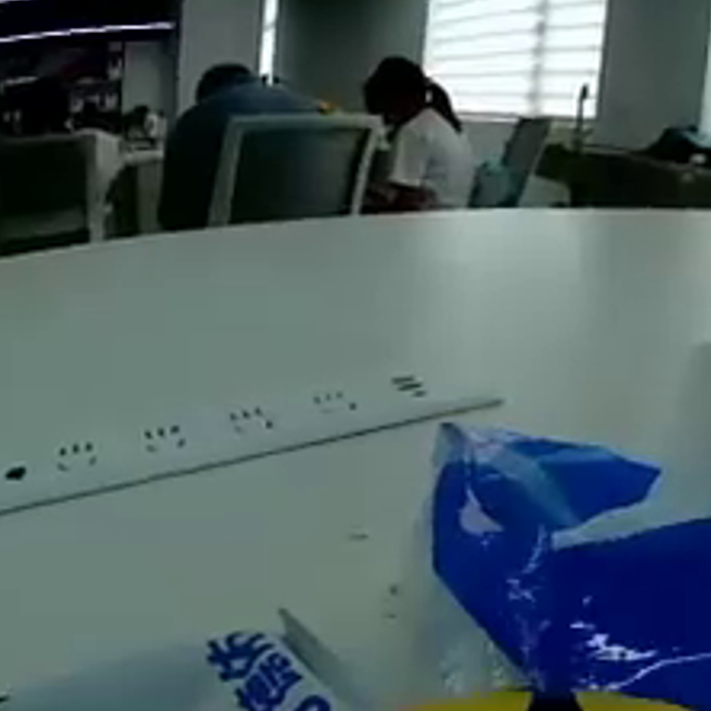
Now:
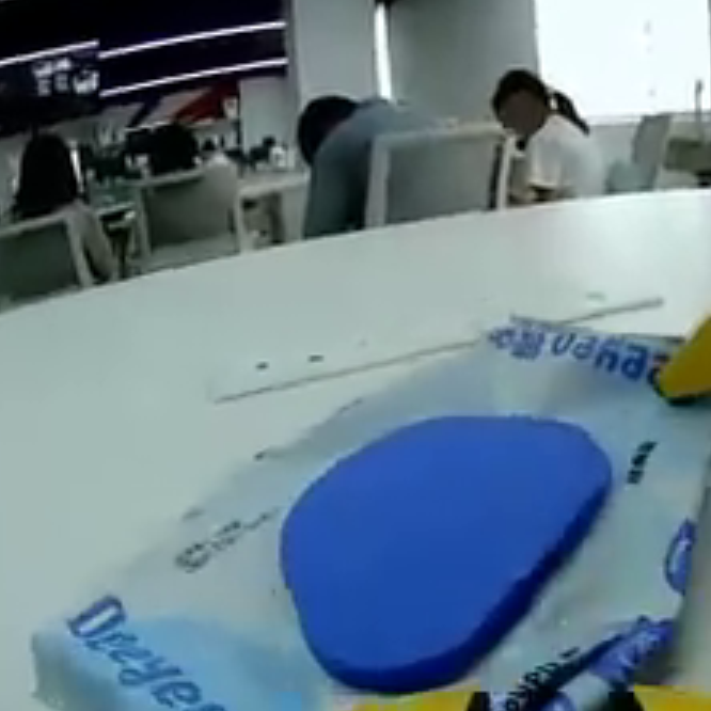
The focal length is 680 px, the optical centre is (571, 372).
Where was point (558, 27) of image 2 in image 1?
[450, 17]
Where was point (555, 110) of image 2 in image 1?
[429, 103]
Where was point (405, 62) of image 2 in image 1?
[290, 39]
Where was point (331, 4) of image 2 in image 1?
out of view
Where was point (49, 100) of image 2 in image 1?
out of view
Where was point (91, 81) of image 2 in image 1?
out of view
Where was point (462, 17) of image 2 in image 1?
out of view
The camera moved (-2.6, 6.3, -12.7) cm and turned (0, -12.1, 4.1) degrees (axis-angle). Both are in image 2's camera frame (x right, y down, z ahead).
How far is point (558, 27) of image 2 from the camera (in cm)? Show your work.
Match in image 1: (450, 17)
Lens distortion: too large to triangulate
Depth ≈ 435.0 cm
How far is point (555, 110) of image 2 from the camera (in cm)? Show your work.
Match in image 1: (429, 103)
Lens distortion: too large to triangulate
Depth ≈ 262.8 cm
